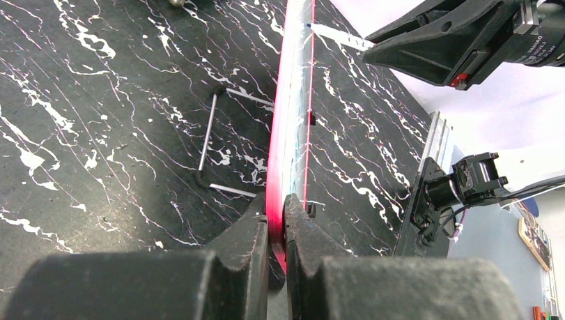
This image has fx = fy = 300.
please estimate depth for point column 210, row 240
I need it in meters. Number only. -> 0.346
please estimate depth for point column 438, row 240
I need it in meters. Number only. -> 0.601
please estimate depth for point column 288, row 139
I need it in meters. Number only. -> 0.122
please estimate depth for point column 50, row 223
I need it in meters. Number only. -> 0.270
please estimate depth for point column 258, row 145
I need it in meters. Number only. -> 0.435
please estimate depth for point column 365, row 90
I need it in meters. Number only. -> 0.653
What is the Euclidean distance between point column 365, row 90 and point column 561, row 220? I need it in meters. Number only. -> 0.874
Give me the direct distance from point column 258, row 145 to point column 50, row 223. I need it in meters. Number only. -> 0.255
